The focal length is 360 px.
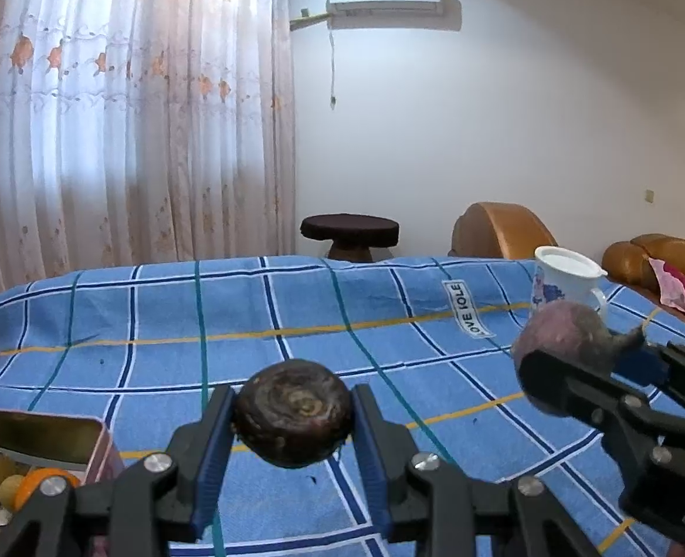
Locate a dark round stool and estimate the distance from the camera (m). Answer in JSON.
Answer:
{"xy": [349, 229], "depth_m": 2.049}

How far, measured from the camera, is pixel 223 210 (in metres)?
1.78

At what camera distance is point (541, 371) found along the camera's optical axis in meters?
0.12

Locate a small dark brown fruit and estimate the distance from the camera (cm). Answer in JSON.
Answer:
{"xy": [294, 412], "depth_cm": 10.0}

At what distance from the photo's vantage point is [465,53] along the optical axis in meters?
2.09

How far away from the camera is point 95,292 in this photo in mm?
337

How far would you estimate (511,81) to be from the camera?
209.5 cm

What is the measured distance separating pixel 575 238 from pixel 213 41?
8.810 ft

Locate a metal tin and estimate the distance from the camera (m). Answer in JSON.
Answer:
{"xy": [27, 422], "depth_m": 0.145}

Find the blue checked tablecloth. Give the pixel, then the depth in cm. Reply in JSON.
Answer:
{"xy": [361, 326], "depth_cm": 39.4}

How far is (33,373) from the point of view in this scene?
245 mm

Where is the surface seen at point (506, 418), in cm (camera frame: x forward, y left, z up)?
(25.4, -13.6, -10.8)

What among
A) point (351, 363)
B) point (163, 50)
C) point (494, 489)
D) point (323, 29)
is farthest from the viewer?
point (323, 29)

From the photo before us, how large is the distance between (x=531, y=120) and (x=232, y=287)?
260.8 cm

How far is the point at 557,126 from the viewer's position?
2.13 m

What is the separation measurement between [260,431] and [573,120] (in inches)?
116.78

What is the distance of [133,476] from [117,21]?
1.47 m

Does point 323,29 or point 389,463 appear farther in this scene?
point 323,29

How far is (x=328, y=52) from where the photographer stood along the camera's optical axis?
2265 mm

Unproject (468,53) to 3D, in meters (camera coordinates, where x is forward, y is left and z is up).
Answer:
(2.091, -0.951, 1.599)
